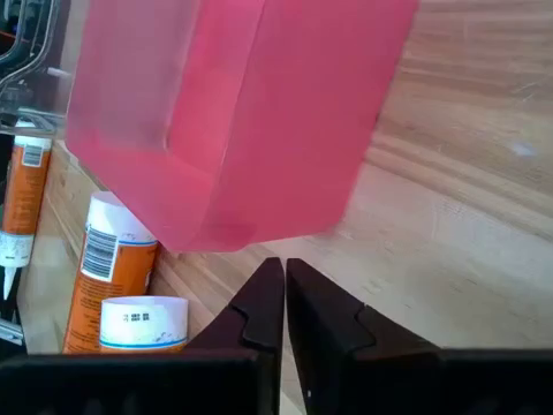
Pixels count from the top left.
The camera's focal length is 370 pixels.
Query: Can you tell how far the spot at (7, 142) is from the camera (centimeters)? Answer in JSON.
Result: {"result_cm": 87.2}
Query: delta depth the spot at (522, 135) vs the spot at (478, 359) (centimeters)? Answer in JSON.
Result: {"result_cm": 7.3}
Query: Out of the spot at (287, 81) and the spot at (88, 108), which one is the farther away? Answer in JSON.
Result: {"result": "spot at (88, 108)"}
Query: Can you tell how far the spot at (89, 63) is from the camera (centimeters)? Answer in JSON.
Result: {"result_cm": 21.9}
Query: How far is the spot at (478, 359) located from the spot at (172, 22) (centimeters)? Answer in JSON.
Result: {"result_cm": 26.6}
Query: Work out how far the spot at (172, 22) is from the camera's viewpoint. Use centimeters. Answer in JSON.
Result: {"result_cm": 24.4}
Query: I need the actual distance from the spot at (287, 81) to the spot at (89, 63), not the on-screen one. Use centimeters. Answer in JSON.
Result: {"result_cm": 16.3}
